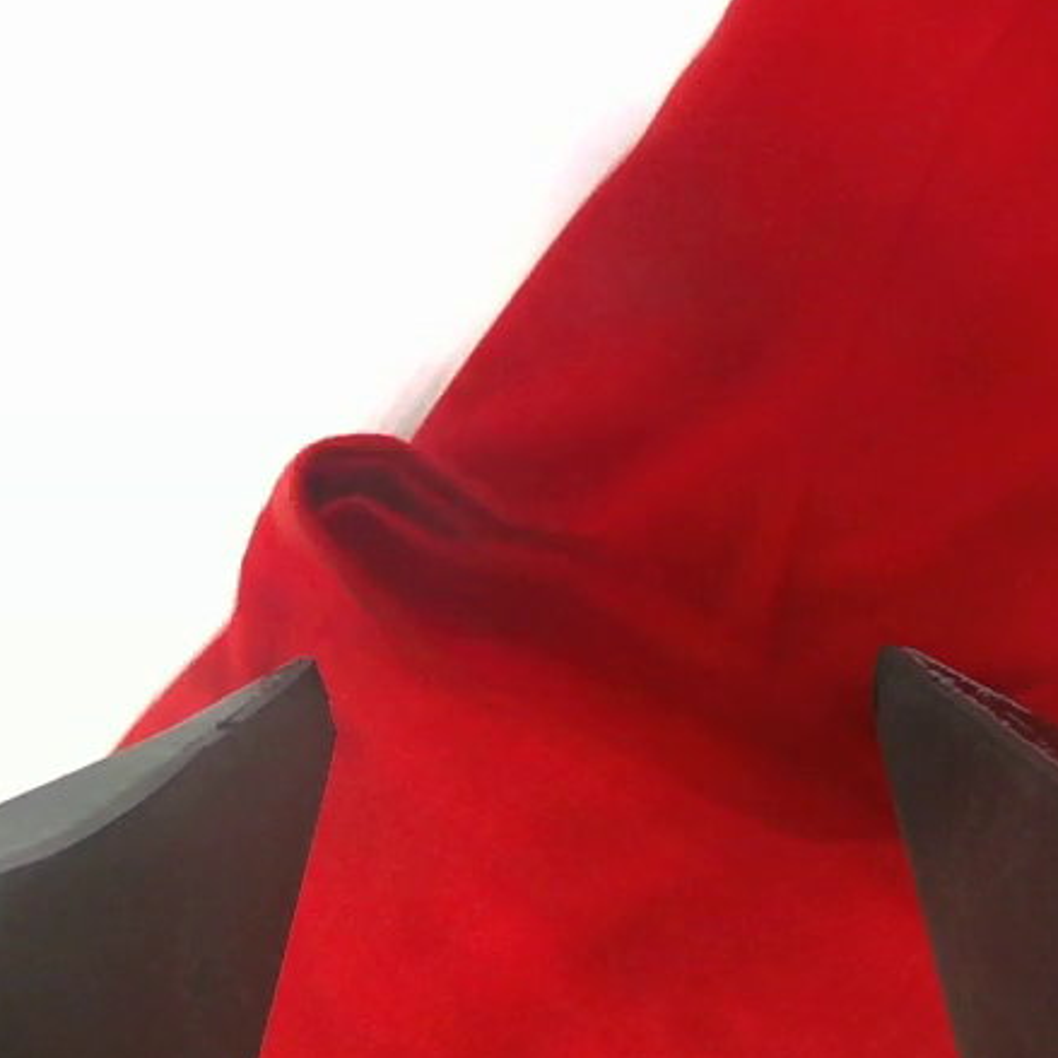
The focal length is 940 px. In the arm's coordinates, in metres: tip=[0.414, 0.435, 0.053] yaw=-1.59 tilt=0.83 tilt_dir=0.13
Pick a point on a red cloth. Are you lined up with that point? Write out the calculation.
Red cloth: pixel (957, 333)
Spot straight below the gripper: (628, 645)
Gap right in the picture ≈ 0.059 m
Gap up in the picture ≈ 0.057 m
Picture right, in the arm's axes = (cos(yaw), sin(yaw)) = (cos(-1.59), sin(-1.59)) = (-0.019, -1.000)
Picture up, in the arm's axes = (-sin(yaw), cos(yaw)) = (1.000, -0.019)
Move = gap right × picture right + gap up × picture up = 0.059 × (-0.019, -1.000) + 0.057 × (1.000, -0.019) = (0.056, -0.060) m
Goal = tip + move = (0.414, 0.435) + (0.056, -0.060) = (0.470, 0.375) m
Distance to move = √(0.056² + (-0.060)²) = 0.082 m
Lined up (within 0.02 m)? 0.082 ≥ 0.02, so no
